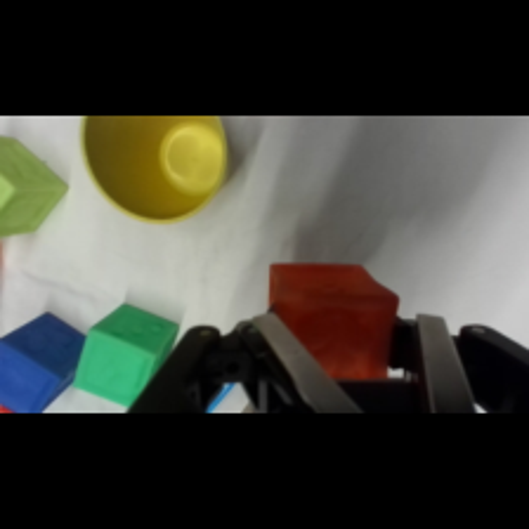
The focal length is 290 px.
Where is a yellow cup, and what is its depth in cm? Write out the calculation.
Pixel: (157, 164)
Edges: (88, 167), (225, 167)
Size in the image = 225 - 88 = 137 px
Actual size ≈ 9.7 cm
Depth = focal length × actual size / size in the image = 290 × 9.7 / 137 = 20.5 cm
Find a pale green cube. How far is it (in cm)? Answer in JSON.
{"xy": [24, 187], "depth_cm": 19.8}
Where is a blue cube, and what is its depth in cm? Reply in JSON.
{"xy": [38, 360], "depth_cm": 22.9}
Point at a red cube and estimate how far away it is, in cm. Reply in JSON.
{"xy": [331, 317], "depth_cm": 12.5}
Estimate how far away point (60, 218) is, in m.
0.24
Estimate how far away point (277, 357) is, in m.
0.09
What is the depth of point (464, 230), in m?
0.23
